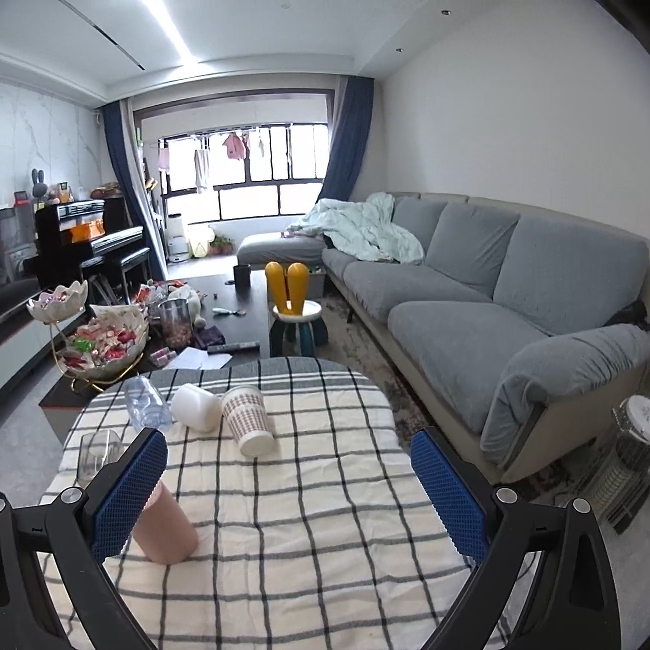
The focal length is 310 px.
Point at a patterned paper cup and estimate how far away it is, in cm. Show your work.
Pixel: (243, 411)
Edges: (228, 426), (267, 416)
Size in pixels = sqrt((267 - 228)**2 + (426 - 416)**2) = 40 px
Actual size ~ 5.7 cm
Distance from the camera = focal length * actual size / size in pixels = 310 * 5.7 / 40 = 44.2 cm
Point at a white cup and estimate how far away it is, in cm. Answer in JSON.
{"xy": [193, 405], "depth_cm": 44.2}
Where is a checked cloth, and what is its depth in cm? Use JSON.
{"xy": [324, 545], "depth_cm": 28.8}
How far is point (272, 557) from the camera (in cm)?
27.6
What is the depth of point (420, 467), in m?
0.10
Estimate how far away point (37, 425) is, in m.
1.10
